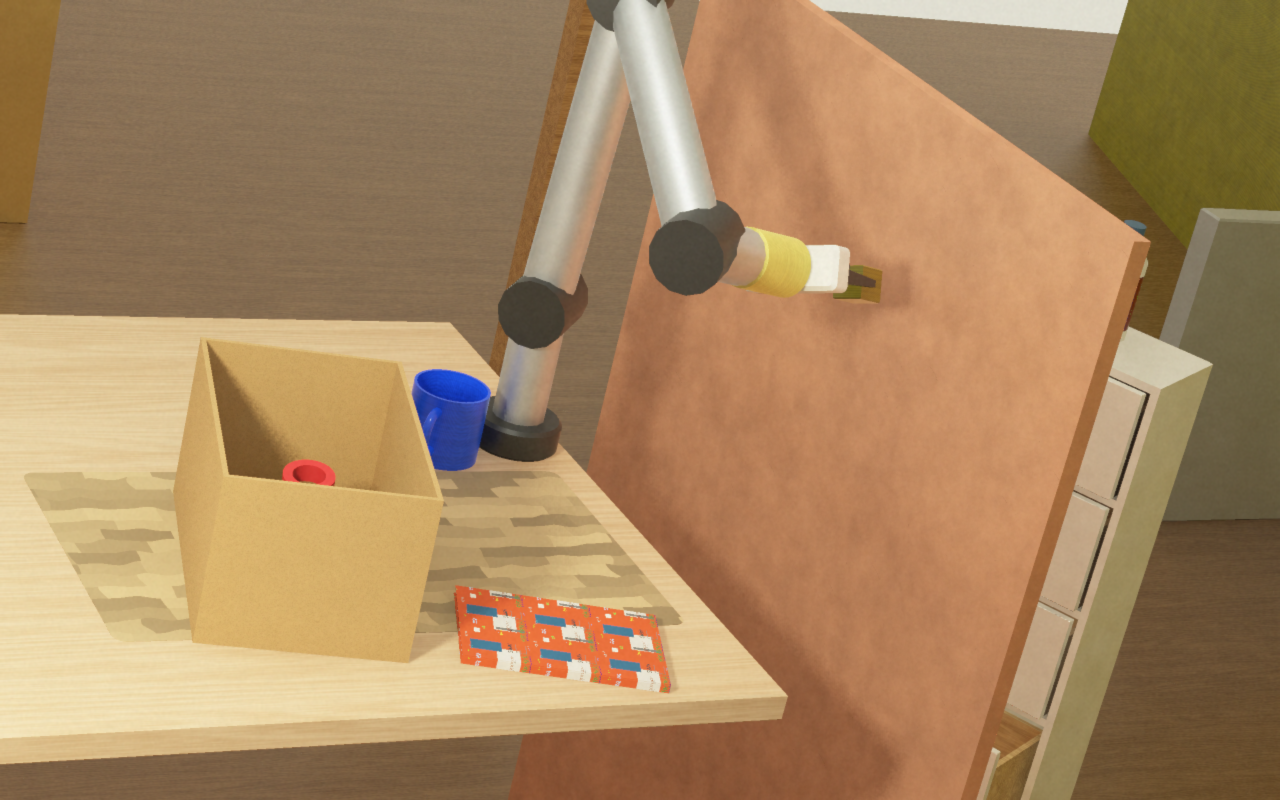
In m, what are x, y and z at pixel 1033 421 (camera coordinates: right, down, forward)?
(0.386, 0.021, 2.897)

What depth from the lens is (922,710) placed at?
3062 mm

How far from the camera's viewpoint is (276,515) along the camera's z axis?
8.658ft

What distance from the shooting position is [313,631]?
2698 millimetres

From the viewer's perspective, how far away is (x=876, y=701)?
313.7 cm

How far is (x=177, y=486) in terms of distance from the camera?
2.913 metres

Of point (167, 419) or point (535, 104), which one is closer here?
point (167, 419)

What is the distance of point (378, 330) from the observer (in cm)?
343.1

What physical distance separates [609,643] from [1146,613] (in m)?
2.533

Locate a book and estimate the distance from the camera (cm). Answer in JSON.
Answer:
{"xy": [560, 639], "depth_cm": 282.1}

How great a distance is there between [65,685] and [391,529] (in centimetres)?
32.1

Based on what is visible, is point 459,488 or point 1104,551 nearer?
point 459,488

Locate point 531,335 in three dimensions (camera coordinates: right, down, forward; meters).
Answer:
(-0.115, -0.068, 3.135)

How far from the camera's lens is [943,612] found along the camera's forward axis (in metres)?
3.030

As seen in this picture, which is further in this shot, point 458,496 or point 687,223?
point 458,496

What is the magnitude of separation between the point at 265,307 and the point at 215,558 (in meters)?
2.946

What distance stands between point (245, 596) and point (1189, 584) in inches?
118.26

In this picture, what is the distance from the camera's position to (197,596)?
2.682 metres
